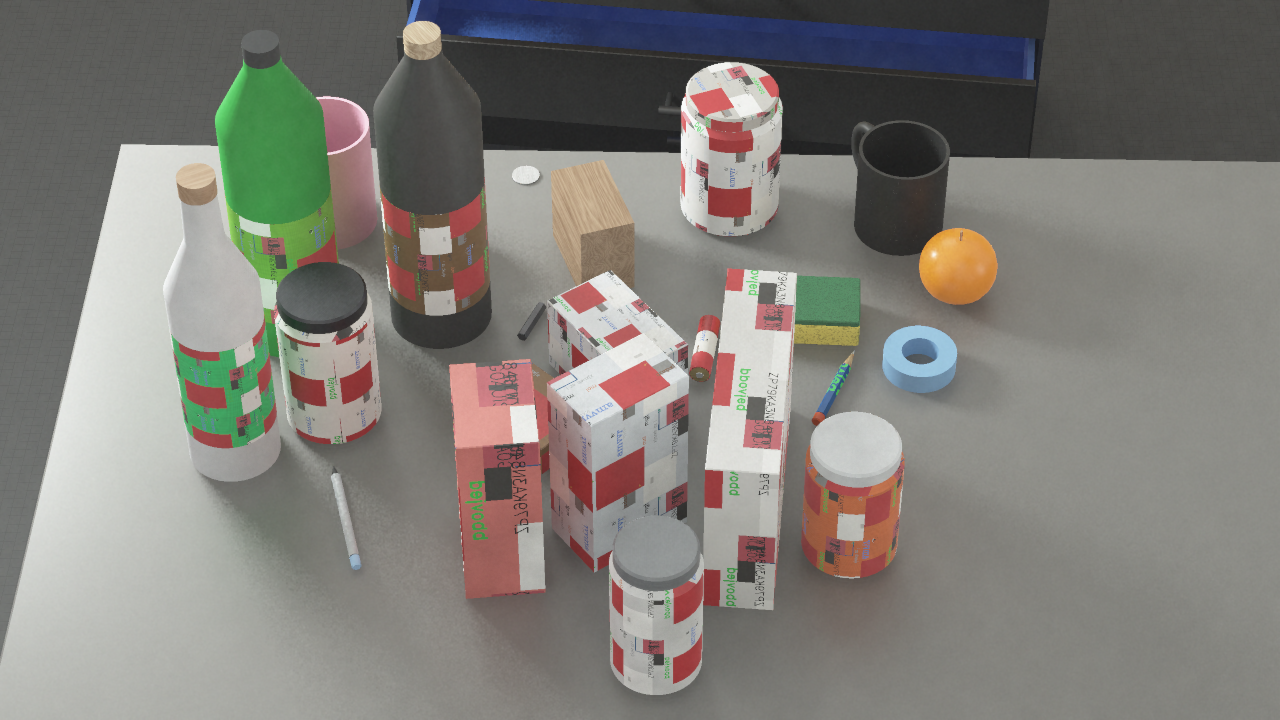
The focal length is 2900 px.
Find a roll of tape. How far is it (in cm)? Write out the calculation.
Pixel: (919, 373)
Endpoints: (883, 359), (956, 359)
Apparent size = 956 − 883 = 73 px
Physical size ≈ 6.2 cm
Distance = focal length × physical size / apparent size = 2900 × 6.2 / 73 = 246.3 cm
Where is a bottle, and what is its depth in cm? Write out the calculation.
Pixel: (433, 196)
Endpoints: (380, 188), (484, 180)
Apparent size = √((484 − 380)² + (188 − 180)²) = 104 px
Physical size ≈ 8.7 cm
Distance = focal length × physical size / apparent size = 2900 × 8.7 / 104 = 242.6 cm
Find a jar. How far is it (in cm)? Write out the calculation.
Pixel: (656, 605)
Endpoints: (609, 605), (702, 605)
Apparent size = 702 − 609 = 93 px
Physical size ≈ 7.0 cm
Distance = focal length × physical size / apparent size = 2900 × 7.0 / 93 = 218.3 cm
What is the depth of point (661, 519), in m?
2.174
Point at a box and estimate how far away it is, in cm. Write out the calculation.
Pixel: (748, 439)
Endpoints: (733, 606), (762, 271)
Apparent size = √((762 − 733)² + (606 − 271)²) = 336 px
Physical size ≈ 27.0 cm
Distance = focal length × physical size / apparent size = 2900 × 27.0 / 336 = 233.0 cm
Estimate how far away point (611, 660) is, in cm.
223.4
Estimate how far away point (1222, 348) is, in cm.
249.9
